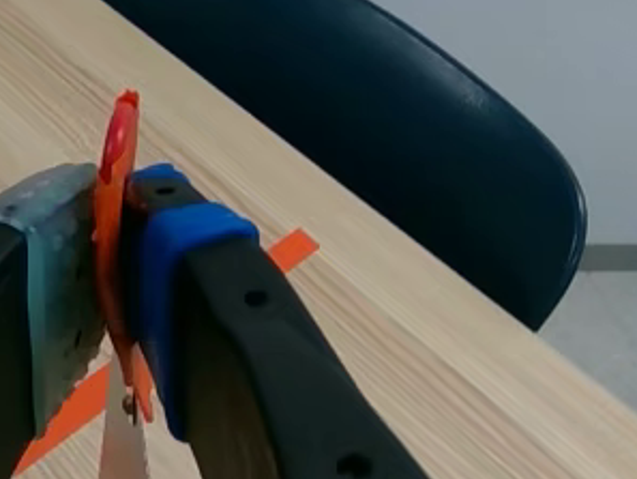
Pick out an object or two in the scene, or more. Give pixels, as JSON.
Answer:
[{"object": "tag", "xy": [116, 153]}, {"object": "strip", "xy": [69, 415]}]

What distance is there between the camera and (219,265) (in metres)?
0.10

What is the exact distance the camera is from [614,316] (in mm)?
1756

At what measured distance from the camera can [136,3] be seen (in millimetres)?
668

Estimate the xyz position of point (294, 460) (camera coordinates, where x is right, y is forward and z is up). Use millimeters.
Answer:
(-2, 68, -17)

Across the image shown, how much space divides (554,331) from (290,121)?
1149mm

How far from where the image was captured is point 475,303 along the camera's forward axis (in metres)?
0.58

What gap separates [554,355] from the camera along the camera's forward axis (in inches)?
22.47

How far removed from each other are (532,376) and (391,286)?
0.10m

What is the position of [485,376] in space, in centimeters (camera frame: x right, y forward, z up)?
(9.9, 53.7, -8.2)

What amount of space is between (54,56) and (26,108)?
6.4cm

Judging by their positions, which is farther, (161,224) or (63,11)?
(63,11)

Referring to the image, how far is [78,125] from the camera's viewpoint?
55.9 cm

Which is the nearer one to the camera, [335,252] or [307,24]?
[335,252]

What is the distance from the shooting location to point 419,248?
23.39 inches

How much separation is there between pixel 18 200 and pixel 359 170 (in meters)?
0.54

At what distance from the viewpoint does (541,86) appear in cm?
133.7

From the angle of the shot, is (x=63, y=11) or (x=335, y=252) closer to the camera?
(x=335, y=252)
